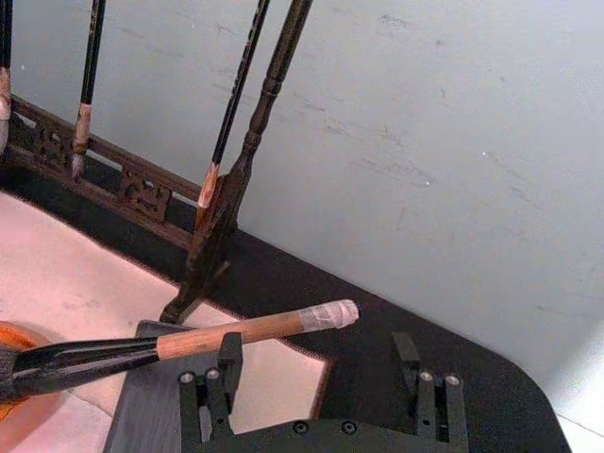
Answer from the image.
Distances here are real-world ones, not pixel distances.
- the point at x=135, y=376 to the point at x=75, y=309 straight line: 0.094 metres
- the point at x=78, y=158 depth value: 0.314 metres
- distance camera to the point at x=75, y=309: 0.293 metres
